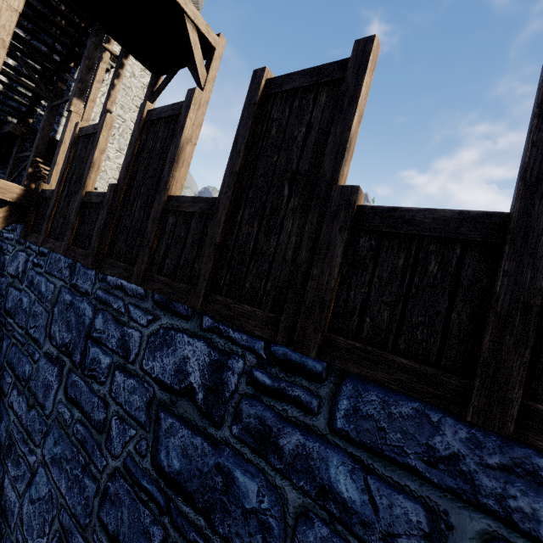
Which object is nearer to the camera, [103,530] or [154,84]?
[103,530]

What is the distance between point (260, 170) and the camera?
2.26m

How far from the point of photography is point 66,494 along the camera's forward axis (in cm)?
295

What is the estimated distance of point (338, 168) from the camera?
183 centimetres

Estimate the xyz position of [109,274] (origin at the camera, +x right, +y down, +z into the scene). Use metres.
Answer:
(-1.91, 0.04, 3.20)

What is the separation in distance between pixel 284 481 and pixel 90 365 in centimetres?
265

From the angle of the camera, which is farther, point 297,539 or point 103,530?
point 103,530

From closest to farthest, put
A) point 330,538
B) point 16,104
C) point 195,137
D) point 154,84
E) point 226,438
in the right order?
point 330,538 < point 226,438 < point 195,137 < point 154,84 < point 16,104

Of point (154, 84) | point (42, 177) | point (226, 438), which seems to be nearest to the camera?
point (226, 438)

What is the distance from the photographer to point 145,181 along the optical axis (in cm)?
319

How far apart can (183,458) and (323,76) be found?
3.18 meters

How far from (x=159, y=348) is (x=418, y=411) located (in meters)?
2.17

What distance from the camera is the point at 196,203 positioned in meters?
2.59

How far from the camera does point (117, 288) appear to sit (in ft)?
10.4

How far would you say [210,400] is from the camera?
84.5 inches

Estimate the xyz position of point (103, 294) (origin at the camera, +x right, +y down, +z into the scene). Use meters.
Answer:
(-2.06, 0.29, 3.32)

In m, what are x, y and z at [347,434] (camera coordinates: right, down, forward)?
(0.44, 0.95, 1.58)

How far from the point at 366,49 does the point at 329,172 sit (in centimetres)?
90

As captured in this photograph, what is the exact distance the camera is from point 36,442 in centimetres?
351

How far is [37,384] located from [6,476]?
4.41 feet

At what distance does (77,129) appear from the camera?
461 centimetres

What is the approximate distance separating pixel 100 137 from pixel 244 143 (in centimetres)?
298

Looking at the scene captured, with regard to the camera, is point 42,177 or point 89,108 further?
point 89,108
